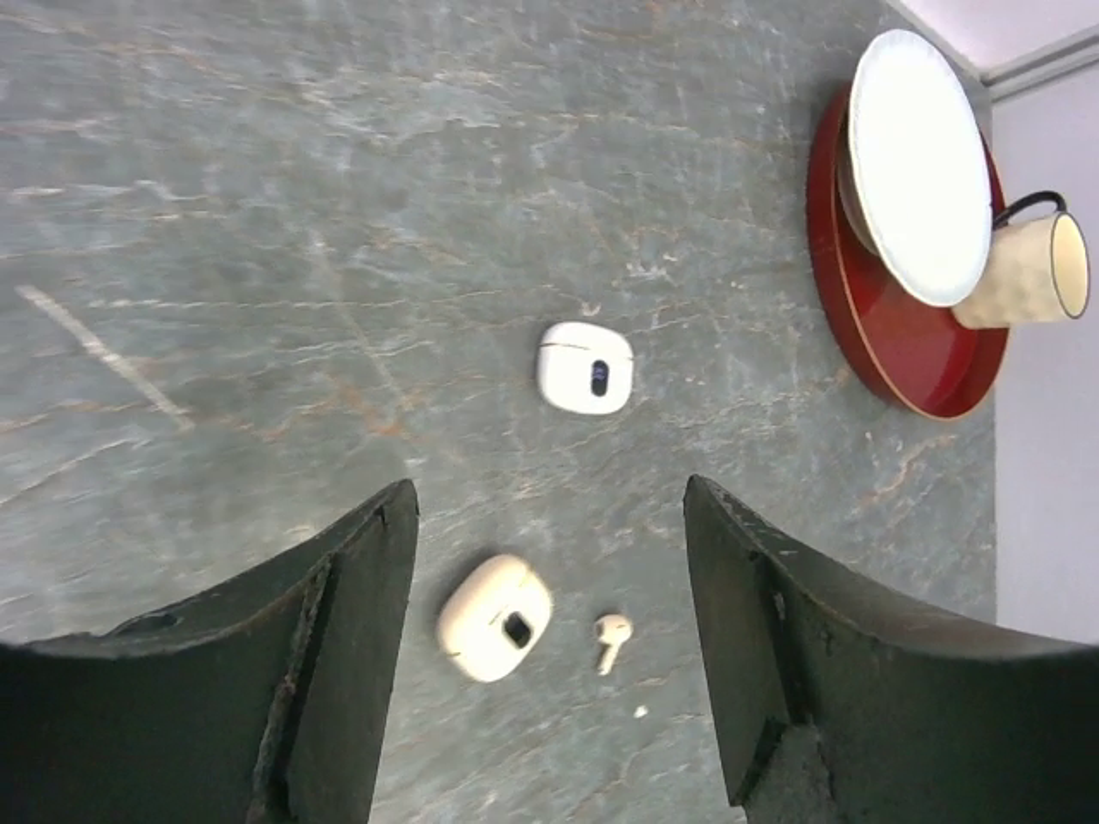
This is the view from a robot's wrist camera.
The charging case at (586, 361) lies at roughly 0.334 m from the camera.
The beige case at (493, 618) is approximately 0.052 m in width.
